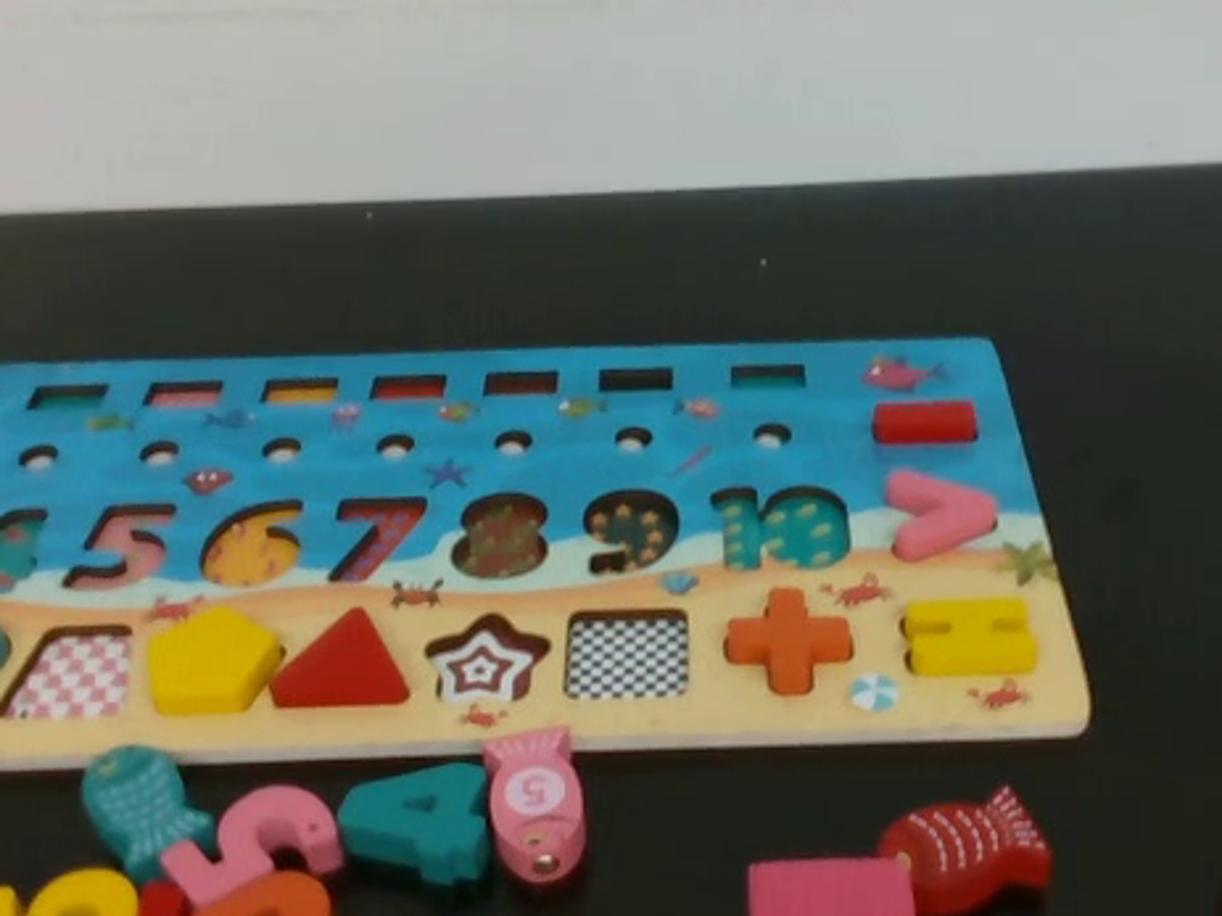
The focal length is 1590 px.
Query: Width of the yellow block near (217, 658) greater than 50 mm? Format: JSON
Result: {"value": false}
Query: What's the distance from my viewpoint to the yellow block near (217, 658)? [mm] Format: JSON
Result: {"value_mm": 447}
